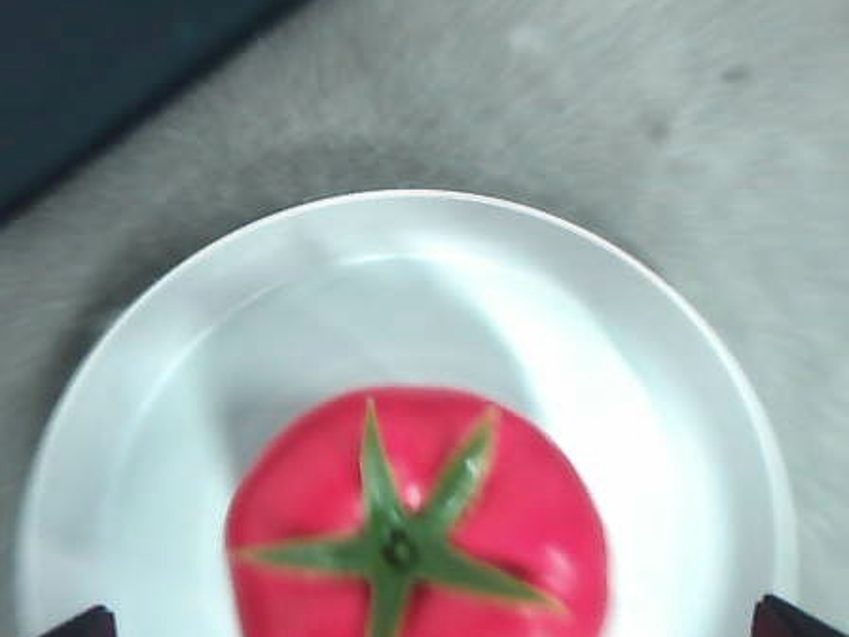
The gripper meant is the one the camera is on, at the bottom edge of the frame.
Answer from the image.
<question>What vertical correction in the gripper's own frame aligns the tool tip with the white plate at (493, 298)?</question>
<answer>2.3 cm up</answer>
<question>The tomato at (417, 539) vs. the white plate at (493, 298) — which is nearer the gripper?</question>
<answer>tomato</answer>
